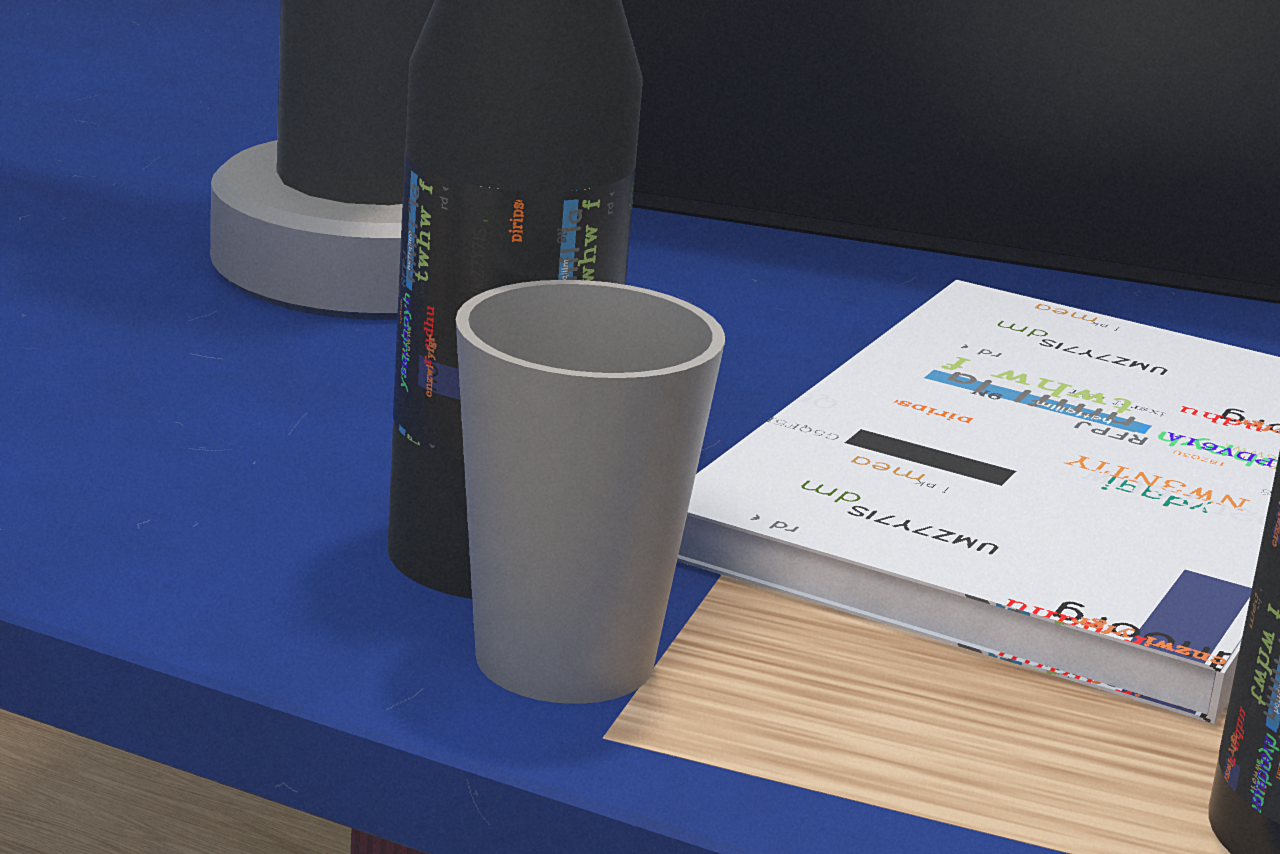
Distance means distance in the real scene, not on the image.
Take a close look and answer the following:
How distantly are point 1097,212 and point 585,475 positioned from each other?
40.9 cm

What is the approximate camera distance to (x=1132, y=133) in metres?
0.90

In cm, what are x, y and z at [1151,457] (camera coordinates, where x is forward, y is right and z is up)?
(73.8, 15.5, -0.9)

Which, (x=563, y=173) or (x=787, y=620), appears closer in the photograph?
(x=563, y=173)

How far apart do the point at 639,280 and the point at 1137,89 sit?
195 millimetres

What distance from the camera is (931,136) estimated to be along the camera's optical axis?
0.92 meters

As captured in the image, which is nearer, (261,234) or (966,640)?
(966,640)

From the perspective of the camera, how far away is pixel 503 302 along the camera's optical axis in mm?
607

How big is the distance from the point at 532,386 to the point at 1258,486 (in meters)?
0.27

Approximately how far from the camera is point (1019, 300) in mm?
860

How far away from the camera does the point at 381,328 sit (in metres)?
0.83

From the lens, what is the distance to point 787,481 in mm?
700

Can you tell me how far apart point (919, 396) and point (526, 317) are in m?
0.20

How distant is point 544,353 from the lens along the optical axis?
0.62m

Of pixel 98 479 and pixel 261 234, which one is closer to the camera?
pixel 98 479

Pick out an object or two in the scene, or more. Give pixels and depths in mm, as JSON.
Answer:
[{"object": "book", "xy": [1018, 493], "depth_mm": 706}, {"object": "laptop", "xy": [977, 129], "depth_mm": 916}]

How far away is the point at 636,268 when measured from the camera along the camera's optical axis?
0.91 metres

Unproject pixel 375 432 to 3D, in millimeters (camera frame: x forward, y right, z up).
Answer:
(748, -81, -2)
